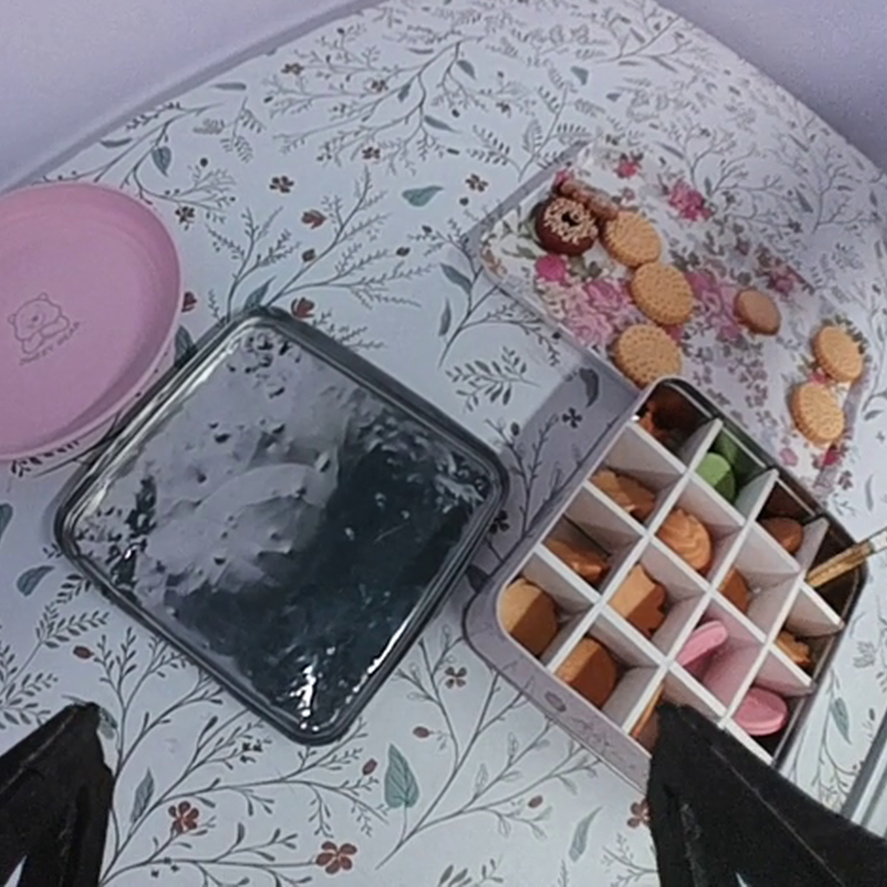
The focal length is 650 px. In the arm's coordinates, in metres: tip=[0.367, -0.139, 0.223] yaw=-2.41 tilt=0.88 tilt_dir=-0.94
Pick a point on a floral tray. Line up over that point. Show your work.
Floral tray: at (577, 292)
Going straight down, the gripper lands at: (326, 719)
Offset right in the image ≈ 0.160 m
Offset up in the image ≈ 0.262 m
Image right, in the arm's axes = (cos(yaw), sin(yaw)) = (cos(-2.41), sin(-2.41)) = (-0.744, -0.668)
Image up, in the arm's axes = (-sin(yaw), cos(yaw)) = (0.668, -0.744)
Move = offset right * image right + offset up * image up = 0.160 * (-0.744, -0.668) + 0.262 * (0.668, -0.744) = (0.056, -0.302) m
Goal = tip + move = (0.367, -0.139) + (0.056, -0.302) = (0.423, -0.441) m
Distance to move = sqrt(0.056^2 + (-0.302)^2) = 0.307 m
Lined up before the move (within 0.02 m)? 0.307 >= 0.02, so no
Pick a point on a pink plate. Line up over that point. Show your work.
Pink plate: at (34, 314)
Going straight down, the gripper lands at: (326, 719)
Offset right in the image ≈ -0.190 m
Offset up in the image ≈ 0.221 m
Image right, in the arm's axes = (cos(yaw), sin(yaw)) = (cos(-2.41), sin(-2.41)) = (-0.744, -0.668)
Image up, in the arm's axes = (-sin(yaw), cos(yaw)) = (0.668, -0.744)
Move = offset right * image right + offset up * image up = -0.190 * (-0.744, -0.668) + 0.221 * (0.668, -0.744) = (0.289, -0.038) m
Goal = tip + move = (0.367, -0.139) + (0.289, -0.038) = (0.656, -0.177) m
Distance to move = sqrt(0.289^2 + (-0.038)^2) = 0.291 m
Lined up before the move (within 0.02 m)? 0.291 >= 0.02, so no
